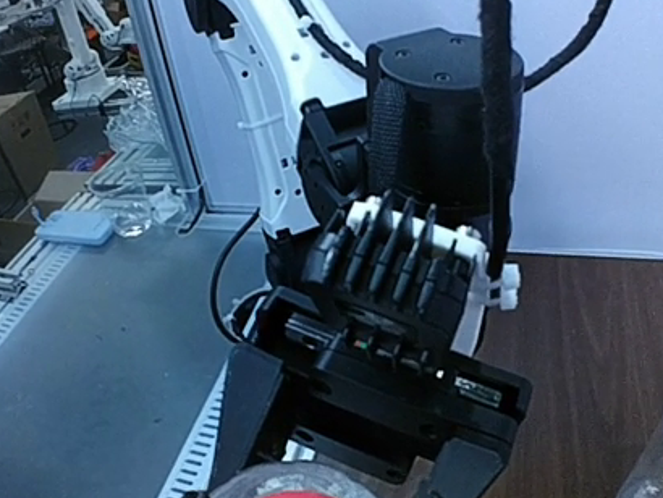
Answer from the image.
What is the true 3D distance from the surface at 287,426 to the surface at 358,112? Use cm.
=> roughly 18.2 centimeters
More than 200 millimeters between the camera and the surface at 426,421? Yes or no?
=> No
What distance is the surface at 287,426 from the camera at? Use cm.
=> Depth: 17.8 centimeters.
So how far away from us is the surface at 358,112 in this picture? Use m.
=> Estimated at 0.297 meters.
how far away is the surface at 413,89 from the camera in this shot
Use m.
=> Somewhere near 0.186 meters.
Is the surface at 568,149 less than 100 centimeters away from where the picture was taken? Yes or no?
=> Yes
